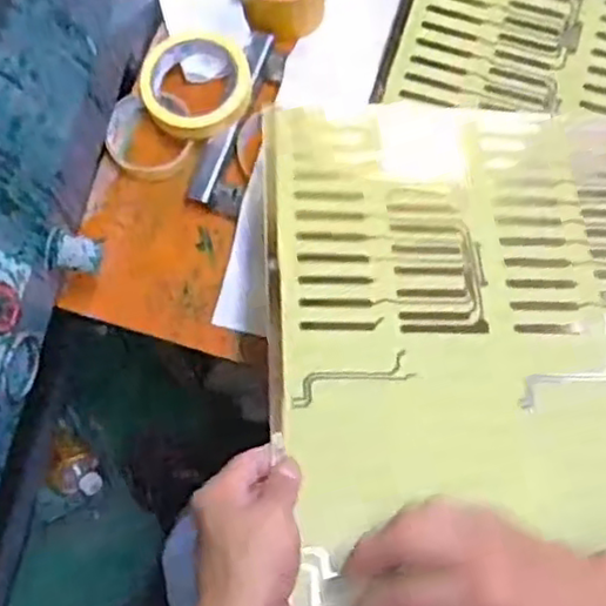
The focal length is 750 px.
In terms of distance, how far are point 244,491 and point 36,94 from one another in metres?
0.350

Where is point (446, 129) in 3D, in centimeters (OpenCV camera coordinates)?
(12.1, -14.3, 63.6)

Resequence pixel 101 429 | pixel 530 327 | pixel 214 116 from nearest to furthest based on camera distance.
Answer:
pixel 530 327
pixel 214 116
pixel 101 429

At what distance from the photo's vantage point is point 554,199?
0.613m

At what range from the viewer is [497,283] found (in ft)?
1.866

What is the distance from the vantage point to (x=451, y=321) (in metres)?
0.551

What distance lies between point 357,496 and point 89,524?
883mm

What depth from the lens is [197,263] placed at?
69.3 centimetres

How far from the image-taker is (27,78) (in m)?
0.583

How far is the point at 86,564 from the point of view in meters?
1.242

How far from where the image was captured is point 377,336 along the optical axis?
0.540 meters

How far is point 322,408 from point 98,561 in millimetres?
903

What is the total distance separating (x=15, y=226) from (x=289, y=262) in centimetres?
21.0

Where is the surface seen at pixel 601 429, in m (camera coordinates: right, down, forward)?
(0.217, 0.092, 0.532)

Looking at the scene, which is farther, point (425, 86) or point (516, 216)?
point (425, 86)

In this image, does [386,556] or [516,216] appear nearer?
[386,556]

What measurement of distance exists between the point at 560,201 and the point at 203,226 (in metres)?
0.313

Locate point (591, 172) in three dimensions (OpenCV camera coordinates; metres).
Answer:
(0.243, -0.108, 0.631)

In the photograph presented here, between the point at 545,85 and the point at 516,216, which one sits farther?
the point at 545,85

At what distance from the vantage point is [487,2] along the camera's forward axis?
0.732m

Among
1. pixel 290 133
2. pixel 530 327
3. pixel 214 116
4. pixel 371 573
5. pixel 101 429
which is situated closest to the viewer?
pixel 371 573

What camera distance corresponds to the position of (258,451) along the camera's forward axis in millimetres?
482

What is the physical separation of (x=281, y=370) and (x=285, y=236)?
0.358 ft
